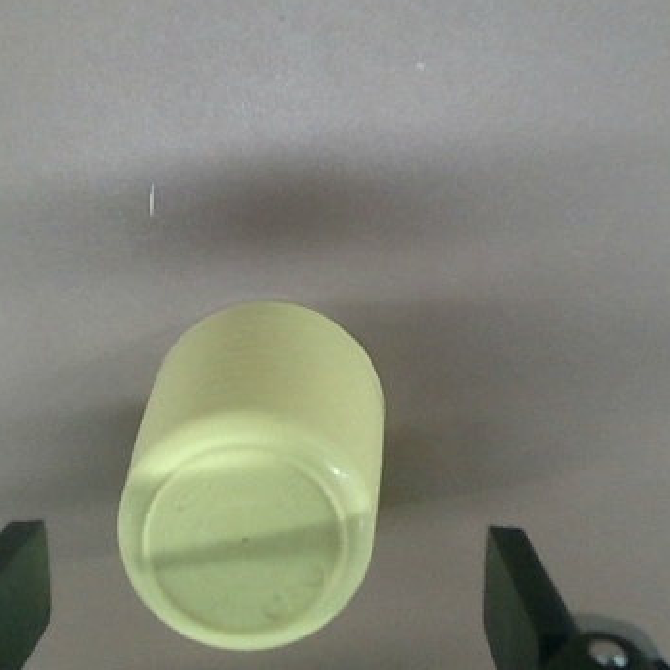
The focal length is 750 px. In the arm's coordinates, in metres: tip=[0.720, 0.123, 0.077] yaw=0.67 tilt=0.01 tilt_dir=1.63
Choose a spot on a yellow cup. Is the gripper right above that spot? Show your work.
Yellow cup: at (252, 503)
Going straight down, the gripper lands at: (274, 544)
Error right in the image ≈ -0.004 m
Error up in the image ≈ 0.012 m
Image right, in the arm's axes = (cos(yaw), sin(yaw)) = (cos(0.67), sin(0.67)) = (0.784, 0.621)
Image up, in the arm's axes = (-sin(yaw), cos(yaw)) = (-0.621, 0.784)
Move = error right × image right + error up × image up = -0.004 × (0.784, 0.621) + 0.012 × (-0.621, 0.784) = (-0.011, 0.007) m
Goal = tip + move = (0.720, 0.123) + (-0.011, 0.007) = (0.709, 0.130) m
Length of the move = √((-0.011)² + 0.007²) = 0.013 m
Lined up (within 0.02 m)? 0.013 < 0.02, so yes
